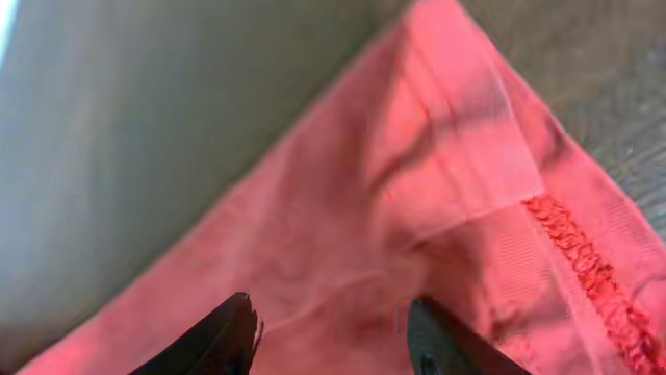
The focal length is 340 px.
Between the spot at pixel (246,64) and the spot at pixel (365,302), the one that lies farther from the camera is the spot at pixel (246,64).
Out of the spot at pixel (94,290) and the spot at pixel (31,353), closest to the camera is the spot at pixel (94,290).
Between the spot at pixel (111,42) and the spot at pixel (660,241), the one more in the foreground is the spot at pixel (660,241).
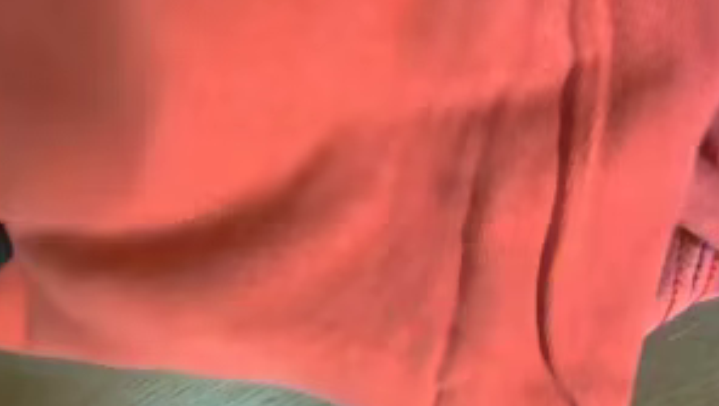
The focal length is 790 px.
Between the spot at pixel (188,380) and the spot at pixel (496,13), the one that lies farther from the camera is the spot at pixel (188,380).
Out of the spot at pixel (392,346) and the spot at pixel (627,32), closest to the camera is the spot at pixel (627,32).
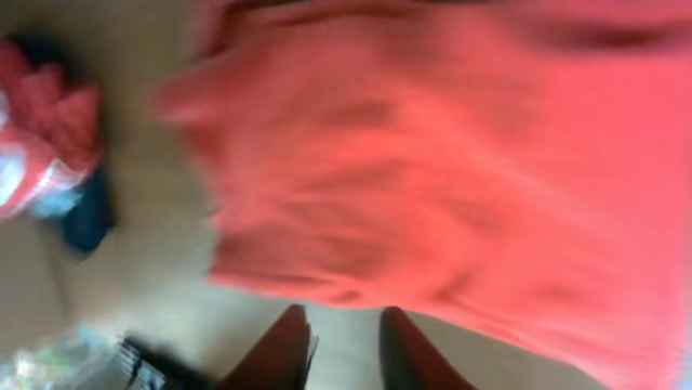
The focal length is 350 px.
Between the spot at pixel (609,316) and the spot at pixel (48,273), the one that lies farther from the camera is the spot at pixel (48,273).
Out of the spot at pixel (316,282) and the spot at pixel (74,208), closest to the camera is the spot at pixel (316,282).
